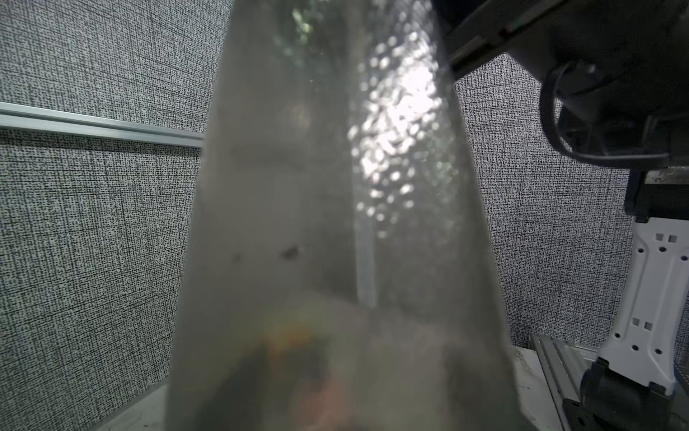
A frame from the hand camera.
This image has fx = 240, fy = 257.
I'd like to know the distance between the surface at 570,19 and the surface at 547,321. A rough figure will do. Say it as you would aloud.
Seven hundred fifteen millimetres
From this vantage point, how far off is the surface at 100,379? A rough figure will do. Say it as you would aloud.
Four hundred thirty-one millimetres
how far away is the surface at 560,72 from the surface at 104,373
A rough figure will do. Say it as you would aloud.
Seven hundred fifteen millimetres
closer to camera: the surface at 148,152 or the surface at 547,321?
The surface at 148,152
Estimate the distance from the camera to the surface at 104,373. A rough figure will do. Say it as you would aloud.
Four hundred thirty-six millimetres
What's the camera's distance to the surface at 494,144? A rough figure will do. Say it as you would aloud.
Six hundred three millimetres
